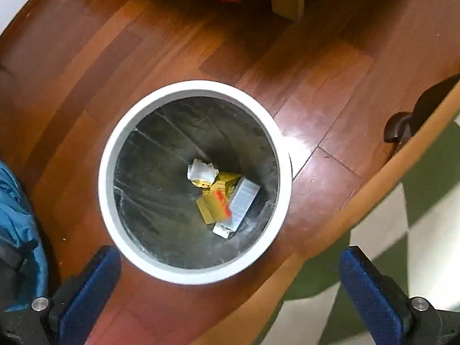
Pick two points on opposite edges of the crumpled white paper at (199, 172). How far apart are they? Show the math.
Physical span: about 6.1 cm
Edges: (187, 168), (215, 179)
Apparent span = sqrt((215 - 187)^2 + (179 - 168)^2) = 30 px
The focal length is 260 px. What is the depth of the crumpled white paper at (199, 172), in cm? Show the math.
Depth = focal length * physical span / apparent span = 260 * 6.1 / 30 = 52.9 cm
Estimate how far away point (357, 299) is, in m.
0.09
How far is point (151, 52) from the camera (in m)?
0.70
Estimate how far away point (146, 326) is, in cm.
54.7
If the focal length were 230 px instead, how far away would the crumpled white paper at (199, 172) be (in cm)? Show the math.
Depth = focal length * physical span / apparent span = 230 * 6.1 / 30 = 46.8 cm
